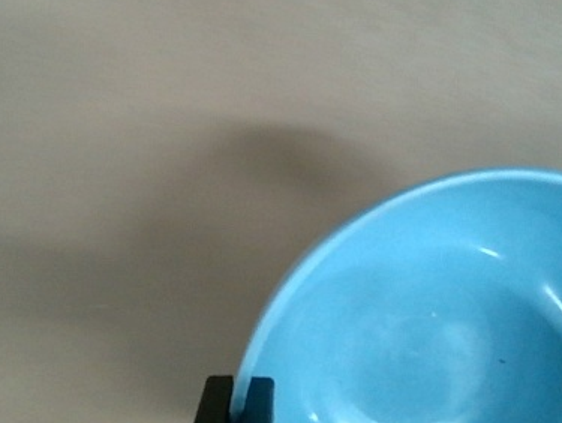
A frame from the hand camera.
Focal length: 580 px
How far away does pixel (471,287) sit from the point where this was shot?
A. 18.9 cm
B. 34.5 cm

A

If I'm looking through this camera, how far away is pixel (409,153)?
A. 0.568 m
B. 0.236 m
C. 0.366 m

B

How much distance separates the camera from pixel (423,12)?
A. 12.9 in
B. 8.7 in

B

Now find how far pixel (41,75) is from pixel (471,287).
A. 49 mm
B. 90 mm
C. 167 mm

C

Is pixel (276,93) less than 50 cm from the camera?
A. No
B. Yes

B

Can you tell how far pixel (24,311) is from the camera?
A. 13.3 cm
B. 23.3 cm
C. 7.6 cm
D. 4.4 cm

B

